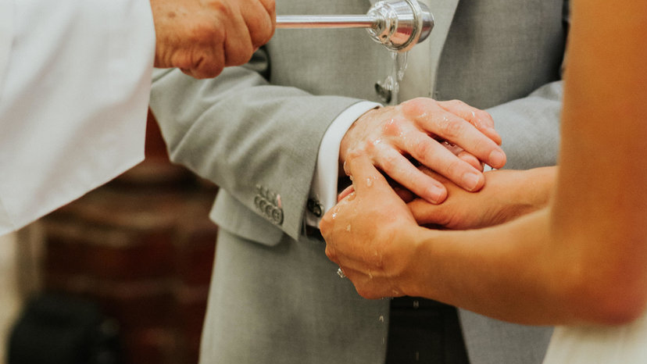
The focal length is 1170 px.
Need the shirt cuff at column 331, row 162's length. 11.5 cm
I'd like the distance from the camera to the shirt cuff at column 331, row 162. 100.3 cm
